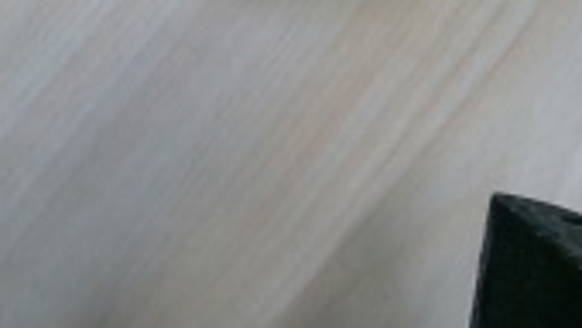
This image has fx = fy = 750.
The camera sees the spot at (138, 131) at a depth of 135 mm.
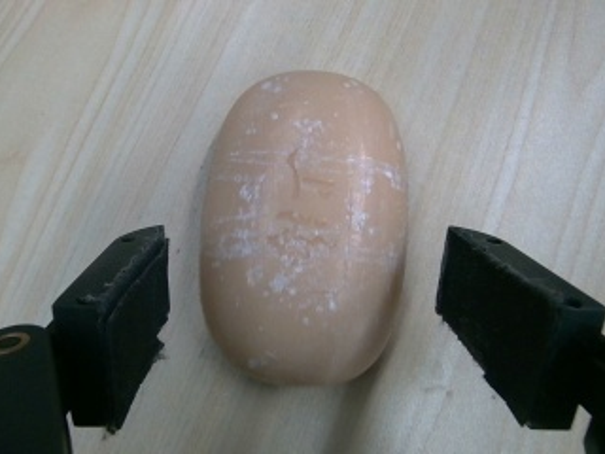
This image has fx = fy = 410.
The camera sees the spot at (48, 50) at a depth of 145 mm.
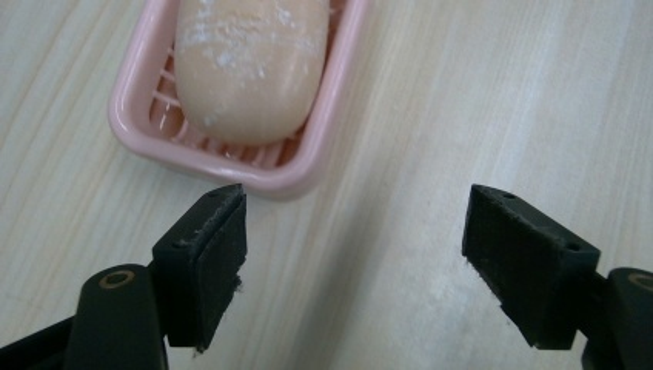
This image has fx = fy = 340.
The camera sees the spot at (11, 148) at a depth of 160 mm.
